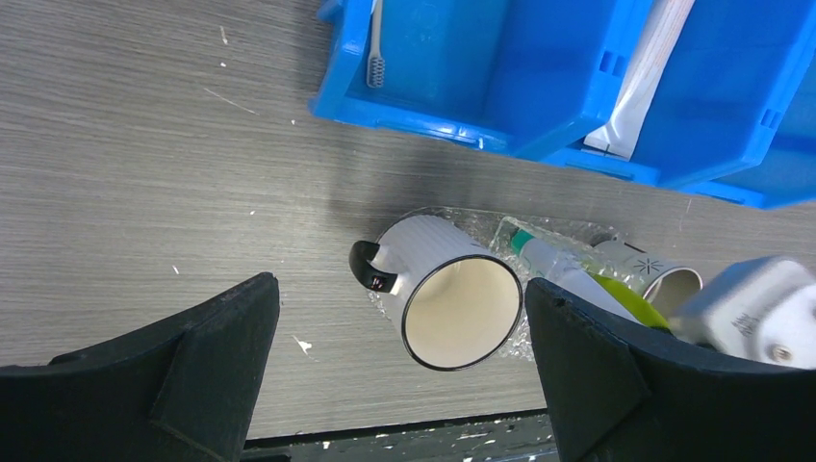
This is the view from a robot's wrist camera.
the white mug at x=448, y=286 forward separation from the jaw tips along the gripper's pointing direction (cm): 12
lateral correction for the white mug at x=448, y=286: right
